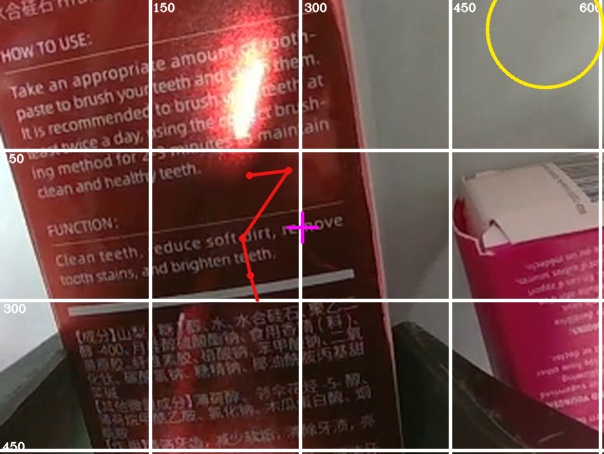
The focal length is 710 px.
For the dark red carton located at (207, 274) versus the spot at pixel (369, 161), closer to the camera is the dark red carton located at (207, 274).
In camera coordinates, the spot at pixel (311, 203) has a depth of 10.5 cm.
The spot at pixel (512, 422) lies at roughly 8.8 cm from the camera.
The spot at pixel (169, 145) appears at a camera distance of 10.3 cm.
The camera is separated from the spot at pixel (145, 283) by 10.8 cm.
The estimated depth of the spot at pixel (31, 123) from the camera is 10.3 cm.
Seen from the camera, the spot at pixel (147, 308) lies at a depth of 10.9 cm.
